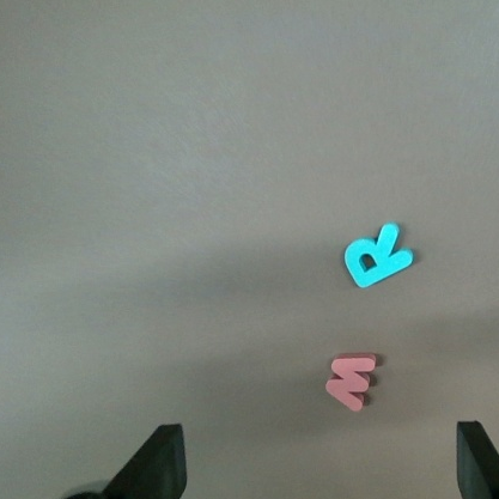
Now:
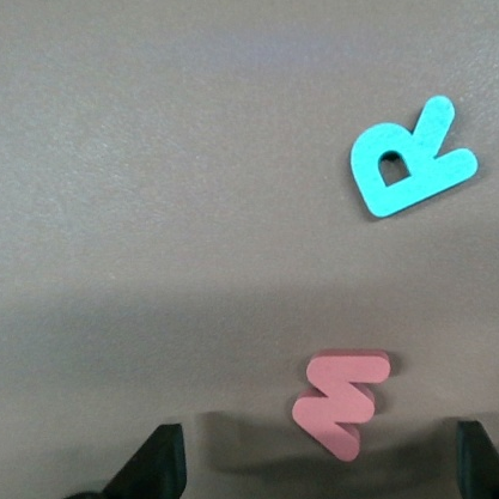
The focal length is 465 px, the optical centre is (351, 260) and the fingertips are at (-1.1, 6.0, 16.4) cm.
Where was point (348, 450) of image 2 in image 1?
[356, 406]
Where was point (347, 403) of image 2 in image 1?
[354, 382]
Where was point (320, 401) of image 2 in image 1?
[339, 381]
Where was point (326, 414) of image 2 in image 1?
[343, 388]
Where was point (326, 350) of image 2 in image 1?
[341, 354]
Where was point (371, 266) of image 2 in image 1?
[361, 310]
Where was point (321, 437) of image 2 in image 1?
[341, 399]
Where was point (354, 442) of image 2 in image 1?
[359, 402]
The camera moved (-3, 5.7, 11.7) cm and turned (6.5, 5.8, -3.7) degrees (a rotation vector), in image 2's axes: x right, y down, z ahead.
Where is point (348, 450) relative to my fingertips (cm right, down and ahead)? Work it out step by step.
In image 1: (356, 406)
Lens distortion: small
Corrected for the turn = (356, 406) rotated by (-6.5, -5.8, 3.7) degrees = (296, 466)
Shift in x = 296 - 348 = -52 px
Pixels from centre = 296 - 351 = -55 px
Depth = (focal length * move right - pixels from centre * move ahead) / shift = (465 * (-3) - (-55) * 11.7) / (-52) = (-1395 - (-643.5)) / (-52) = -751.5 / (-52) = 14.5 cm
Right of the camera = (x - centre x) * depth / focal length = (348 - 351) * 14.5 / 465 = -0.1 cm
Down from the camera = (y - centre y) * depth / focal length = (450 - 260) * 14.5 / 465 = 5.9 cm
Offset = (right, down, depth) - fingertips = (-0.1, 5.9, 14.5) - (-1.1, 6.0, 16.4) = (1.0, -0.1, -1.9) cm
Would the fingertips close on that exact spot? yes
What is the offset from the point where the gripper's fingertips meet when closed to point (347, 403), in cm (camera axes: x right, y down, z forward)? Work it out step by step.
In image 1: (354, 382)
Lens distortion: small
Corrected for the turn = (354, 382) rotated by (-6.5, -5.8, 3.7) degrees = (296, 440)
Shift in x = 296 - 347 = -51 px
Pixels from centre = 296 - 351 = -55 px
Depth = (focal length * move right - pixels from centre * move ahead) / shift = (465 * (-3) - (-55) * 11.7) / (-51) = (-1395 - (-643.5)) / (-51) = -751.5 / (-51) = 14.7 cm
Right of the camera = (x - centre x) * depth / focal length = (347 - 351) * 14.7 / 465 = -0.1 cm
Down from the camera = (y - centre y) * depth / focal length = (403 - 260) * 14.7 / 465 = 4.5 cm
Offset = (right, down, depth) - fingertips = (-0.1, 4.5, 14.7) - (-1.1, 6.0, 16.4) = (1.0, -1.5, -1.7) cm
Would the fingertips close on that exact spot? maybe
